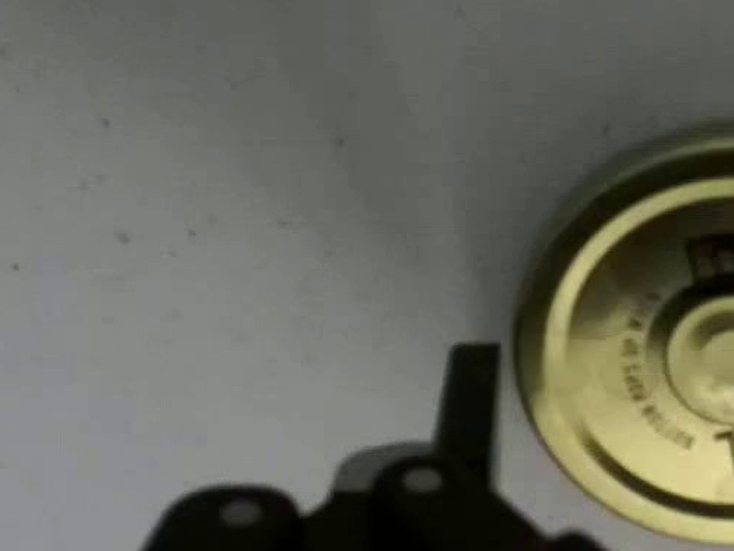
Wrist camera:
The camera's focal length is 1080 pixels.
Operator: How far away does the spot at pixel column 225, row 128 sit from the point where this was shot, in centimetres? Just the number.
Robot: 17.0
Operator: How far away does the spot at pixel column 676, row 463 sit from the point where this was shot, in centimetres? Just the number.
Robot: 15.6
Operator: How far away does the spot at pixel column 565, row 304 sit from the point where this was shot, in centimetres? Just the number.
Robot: 15.4
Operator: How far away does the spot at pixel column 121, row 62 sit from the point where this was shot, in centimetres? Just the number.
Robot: 17.0
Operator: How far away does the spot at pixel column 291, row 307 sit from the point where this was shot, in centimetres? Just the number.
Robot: 17.8
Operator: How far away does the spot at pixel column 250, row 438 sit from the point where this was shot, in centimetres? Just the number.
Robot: 19.0
